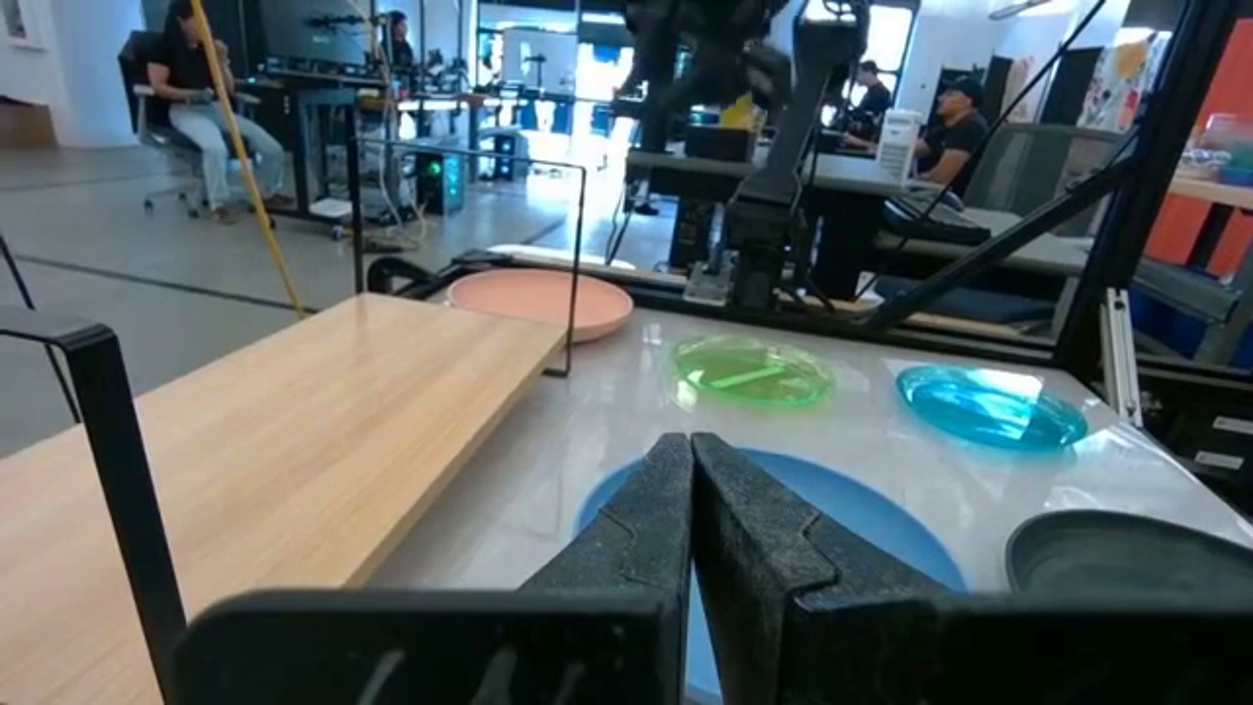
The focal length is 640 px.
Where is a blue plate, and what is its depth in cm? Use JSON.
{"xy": [993, 408], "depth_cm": 57.7}
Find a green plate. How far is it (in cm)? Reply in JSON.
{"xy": [758, 373], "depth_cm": 60.5}
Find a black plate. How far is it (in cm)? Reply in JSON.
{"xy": [1077, 551], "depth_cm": 37.2}
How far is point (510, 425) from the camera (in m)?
0.49
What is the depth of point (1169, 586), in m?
0.36
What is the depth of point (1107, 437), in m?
0.56
